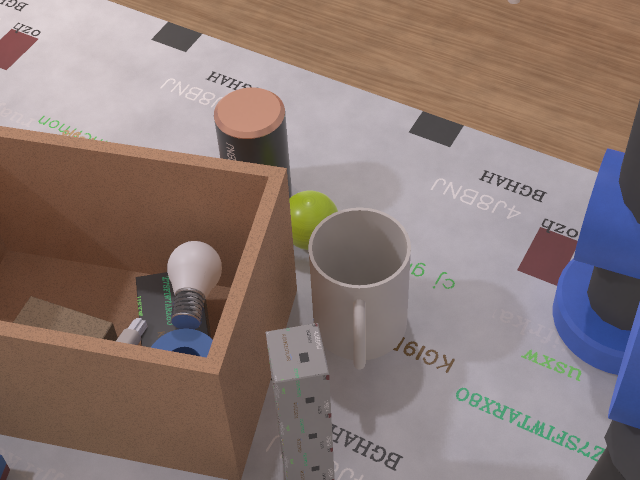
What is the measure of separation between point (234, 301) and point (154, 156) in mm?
166

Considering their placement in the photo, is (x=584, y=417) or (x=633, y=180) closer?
(x=633, y=180)

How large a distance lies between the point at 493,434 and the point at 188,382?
0.283m

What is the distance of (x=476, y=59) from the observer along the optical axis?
7.720 feet

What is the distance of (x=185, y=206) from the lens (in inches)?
36.59

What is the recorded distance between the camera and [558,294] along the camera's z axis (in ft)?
3.145

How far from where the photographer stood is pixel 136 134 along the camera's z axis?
1.145 m

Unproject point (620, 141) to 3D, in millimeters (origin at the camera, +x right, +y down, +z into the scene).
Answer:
(611, -200, 2187)

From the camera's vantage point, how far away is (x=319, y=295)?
913 millimetres

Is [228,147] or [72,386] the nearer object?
[72,386]

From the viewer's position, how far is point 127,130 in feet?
3.771

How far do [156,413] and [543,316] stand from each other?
0.371 metres

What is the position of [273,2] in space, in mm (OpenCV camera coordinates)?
(-108, -551, 2496)

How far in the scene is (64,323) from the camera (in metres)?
0.942

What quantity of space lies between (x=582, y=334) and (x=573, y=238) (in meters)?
0.138

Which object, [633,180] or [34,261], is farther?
[34,261]

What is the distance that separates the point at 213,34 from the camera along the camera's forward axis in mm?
2434
